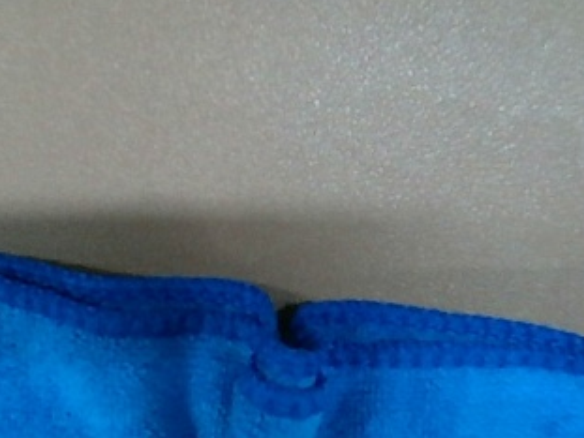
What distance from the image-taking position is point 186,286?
0.144 metres

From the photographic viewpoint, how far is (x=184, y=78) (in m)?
0.147

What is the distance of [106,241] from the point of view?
0.149 meters

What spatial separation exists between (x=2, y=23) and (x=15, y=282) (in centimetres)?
5.1

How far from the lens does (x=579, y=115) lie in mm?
148

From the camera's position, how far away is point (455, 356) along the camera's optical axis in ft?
0.474

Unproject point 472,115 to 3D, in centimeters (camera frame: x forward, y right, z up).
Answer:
(14.8, 3.6, 2.0)

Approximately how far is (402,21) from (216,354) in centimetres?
7.5

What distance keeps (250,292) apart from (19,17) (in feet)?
0.231

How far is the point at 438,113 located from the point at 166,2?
0.190ft

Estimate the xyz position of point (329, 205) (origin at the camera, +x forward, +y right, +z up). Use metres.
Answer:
(0.148, 0.008, 0.002)

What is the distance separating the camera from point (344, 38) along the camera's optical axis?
14.7 cm

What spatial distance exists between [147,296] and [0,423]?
1.58 inches

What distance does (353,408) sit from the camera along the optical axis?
0.471ft

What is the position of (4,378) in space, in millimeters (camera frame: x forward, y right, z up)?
(144, -58, -32)

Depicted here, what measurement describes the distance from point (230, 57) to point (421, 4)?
3.9 cm

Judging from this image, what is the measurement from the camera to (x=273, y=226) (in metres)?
0.149

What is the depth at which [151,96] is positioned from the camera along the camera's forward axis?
147 millimetres
